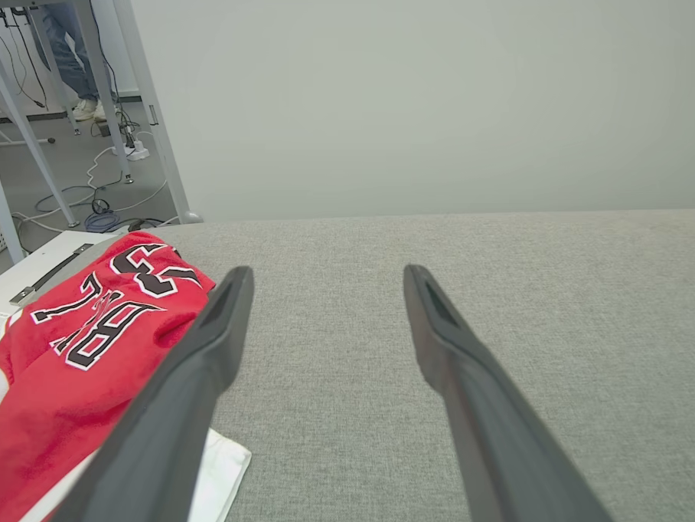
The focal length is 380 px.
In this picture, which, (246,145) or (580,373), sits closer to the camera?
(580,373)

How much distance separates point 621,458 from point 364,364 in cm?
15.8

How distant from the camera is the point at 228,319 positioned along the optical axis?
8.6cm

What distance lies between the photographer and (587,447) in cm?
22.8

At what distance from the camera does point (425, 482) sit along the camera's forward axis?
0.213 metres

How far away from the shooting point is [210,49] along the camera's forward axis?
1.819ft

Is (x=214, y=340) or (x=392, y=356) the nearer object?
(x=214, y=340)

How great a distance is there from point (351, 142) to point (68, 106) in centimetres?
258.1

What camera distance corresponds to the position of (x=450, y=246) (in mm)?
399

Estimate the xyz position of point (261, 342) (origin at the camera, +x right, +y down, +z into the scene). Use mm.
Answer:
(-69, 64, 291)

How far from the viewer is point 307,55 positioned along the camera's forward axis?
0.561 meters

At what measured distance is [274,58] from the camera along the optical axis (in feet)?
1.847

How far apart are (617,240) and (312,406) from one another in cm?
36.3

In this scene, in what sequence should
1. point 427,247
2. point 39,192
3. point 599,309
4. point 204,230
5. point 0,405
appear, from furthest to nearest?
point 39,192
point 204,230
point 427,247
point 599,309
point 0,405

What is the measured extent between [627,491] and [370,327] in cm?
17.7

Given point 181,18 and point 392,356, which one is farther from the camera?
point 181,18

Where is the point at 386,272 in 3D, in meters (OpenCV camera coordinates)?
(0.036, 0.011, 0.359)

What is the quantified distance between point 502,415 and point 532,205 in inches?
28.77

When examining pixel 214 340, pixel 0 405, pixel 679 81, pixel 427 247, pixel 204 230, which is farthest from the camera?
pixel 679 81

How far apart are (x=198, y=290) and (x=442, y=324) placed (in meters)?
0.258

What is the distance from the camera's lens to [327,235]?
16.68 inches

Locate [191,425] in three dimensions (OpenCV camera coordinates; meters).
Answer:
(-0.029, 0.030, 0.066)

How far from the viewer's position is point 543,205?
2.342ft
